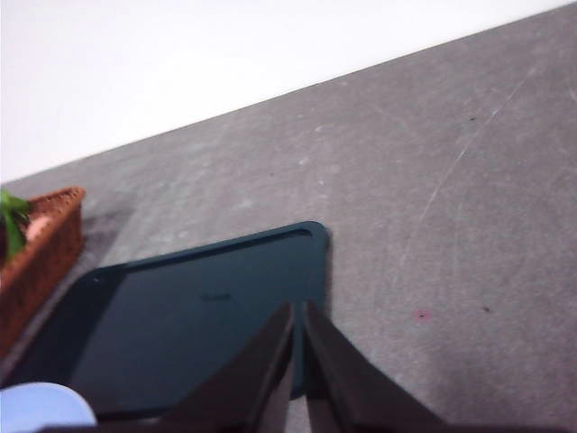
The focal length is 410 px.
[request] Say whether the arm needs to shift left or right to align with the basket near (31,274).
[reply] It's left for the basket.
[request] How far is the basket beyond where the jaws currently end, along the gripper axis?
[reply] About 23.6 cm, forward only.
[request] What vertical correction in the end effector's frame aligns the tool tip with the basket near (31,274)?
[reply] Move 12.0 cm down.
